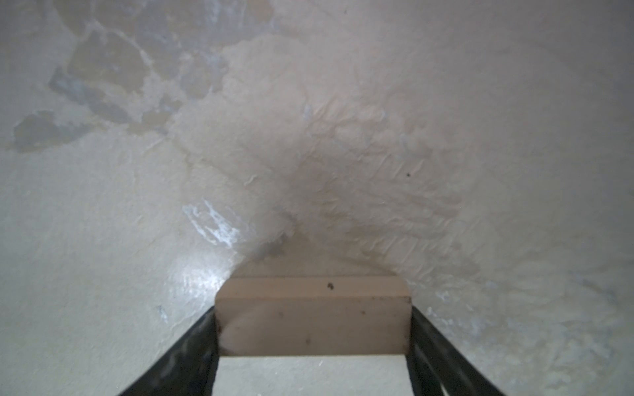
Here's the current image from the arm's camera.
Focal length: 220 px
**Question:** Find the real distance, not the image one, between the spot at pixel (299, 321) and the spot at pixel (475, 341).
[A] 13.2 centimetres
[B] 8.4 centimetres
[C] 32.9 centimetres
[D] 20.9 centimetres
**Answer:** B

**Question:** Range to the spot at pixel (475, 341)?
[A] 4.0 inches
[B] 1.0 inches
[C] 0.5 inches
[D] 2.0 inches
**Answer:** A

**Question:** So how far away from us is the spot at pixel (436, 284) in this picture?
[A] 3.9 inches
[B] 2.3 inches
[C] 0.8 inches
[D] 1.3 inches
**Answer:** A

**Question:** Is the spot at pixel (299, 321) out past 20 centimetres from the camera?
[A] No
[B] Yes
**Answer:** A

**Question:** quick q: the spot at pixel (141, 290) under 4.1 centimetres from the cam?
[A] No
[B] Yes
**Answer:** A

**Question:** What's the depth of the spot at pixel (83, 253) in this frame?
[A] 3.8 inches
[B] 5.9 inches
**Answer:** A

